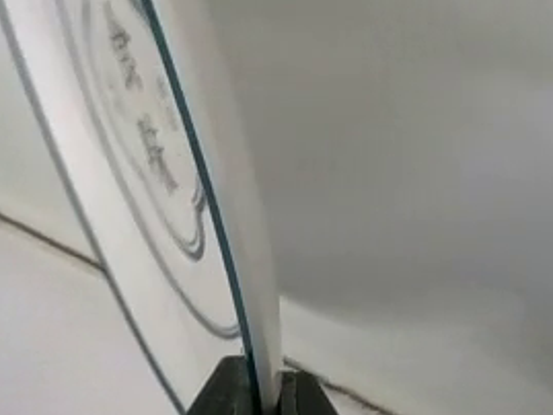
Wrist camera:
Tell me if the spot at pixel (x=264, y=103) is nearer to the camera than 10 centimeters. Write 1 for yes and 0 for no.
0
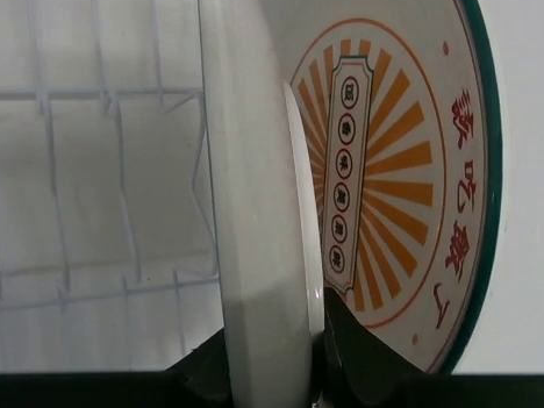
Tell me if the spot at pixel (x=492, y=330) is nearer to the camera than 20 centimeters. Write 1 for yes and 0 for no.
0
